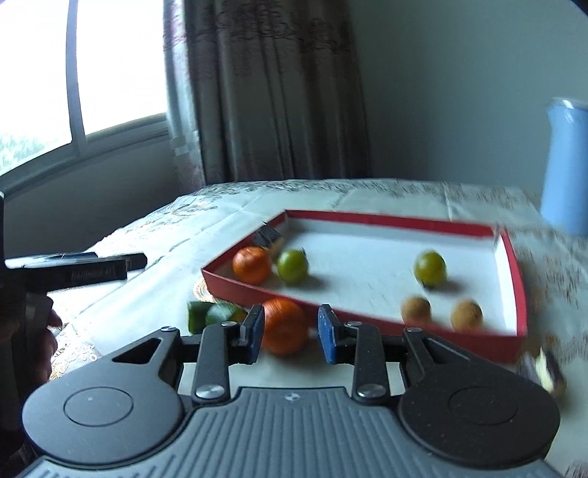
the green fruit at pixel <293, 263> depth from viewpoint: 11in
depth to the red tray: 13in
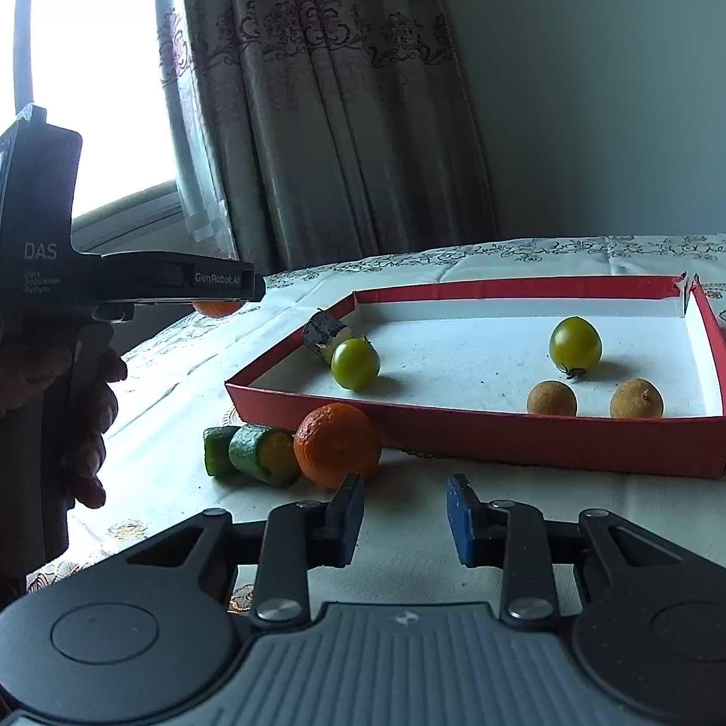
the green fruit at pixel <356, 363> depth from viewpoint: 12in
